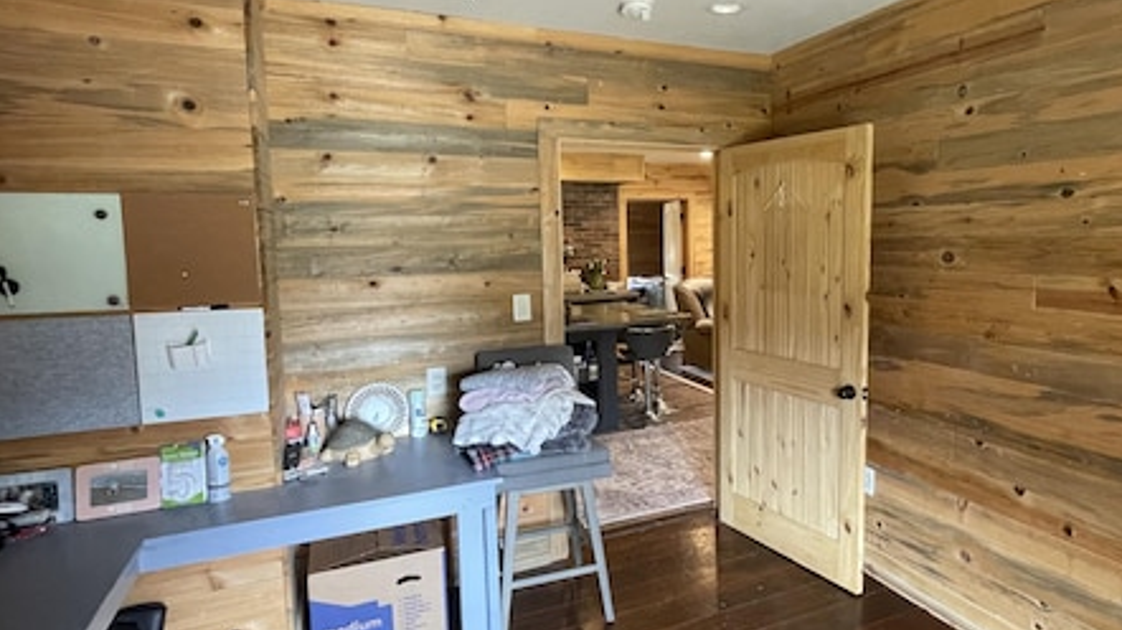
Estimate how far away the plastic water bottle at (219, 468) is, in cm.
207.6
